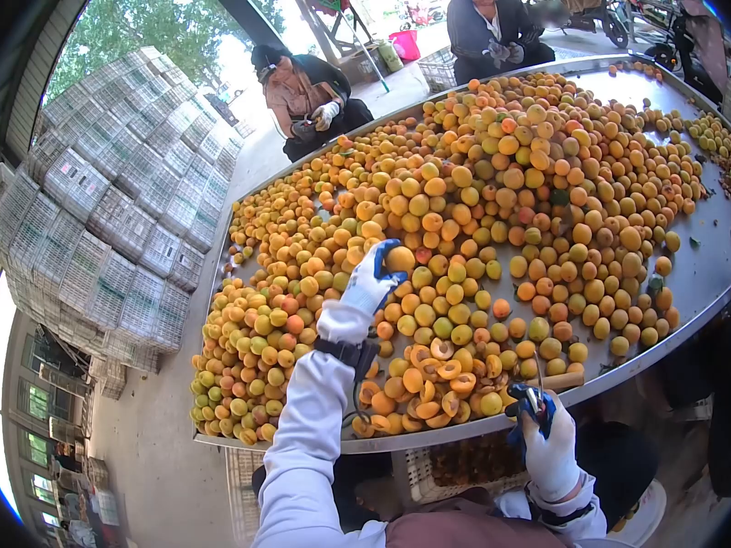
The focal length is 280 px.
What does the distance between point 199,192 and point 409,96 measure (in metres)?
1.908

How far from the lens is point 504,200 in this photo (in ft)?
1.731

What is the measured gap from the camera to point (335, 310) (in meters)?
0.410

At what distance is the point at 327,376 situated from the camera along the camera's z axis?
366 mm

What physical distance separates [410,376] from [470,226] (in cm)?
34.5

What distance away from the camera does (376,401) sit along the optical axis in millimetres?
494

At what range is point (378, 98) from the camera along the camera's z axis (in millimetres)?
2017

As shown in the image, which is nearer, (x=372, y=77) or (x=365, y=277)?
(x=365, y=277)

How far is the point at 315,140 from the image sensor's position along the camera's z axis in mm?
1102

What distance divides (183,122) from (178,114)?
5.17 inches

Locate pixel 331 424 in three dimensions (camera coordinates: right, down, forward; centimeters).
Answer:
(-5.0, 21.6, 36.1)

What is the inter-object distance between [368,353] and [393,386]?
117 mm

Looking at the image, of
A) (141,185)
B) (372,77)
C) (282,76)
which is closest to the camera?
(282,76)

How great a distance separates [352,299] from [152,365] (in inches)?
87.33

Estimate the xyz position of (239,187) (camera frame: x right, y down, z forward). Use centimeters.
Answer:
(-117.9, -79.9, 233.4)

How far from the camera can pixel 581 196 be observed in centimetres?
41.7

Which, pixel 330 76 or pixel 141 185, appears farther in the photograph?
pixel 141 185

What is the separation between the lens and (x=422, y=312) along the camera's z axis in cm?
54.5

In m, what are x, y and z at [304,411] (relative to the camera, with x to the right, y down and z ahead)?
(-0.086, 0.191, 0.352)

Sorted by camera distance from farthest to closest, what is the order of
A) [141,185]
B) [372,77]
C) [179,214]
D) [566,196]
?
[372,77], [179,214], [141,185], [566,196]

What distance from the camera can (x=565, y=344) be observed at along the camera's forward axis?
15.34 inches

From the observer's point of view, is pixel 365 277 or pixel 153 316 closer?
pixel 365 277

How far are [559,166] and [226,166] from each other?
3.062 meters
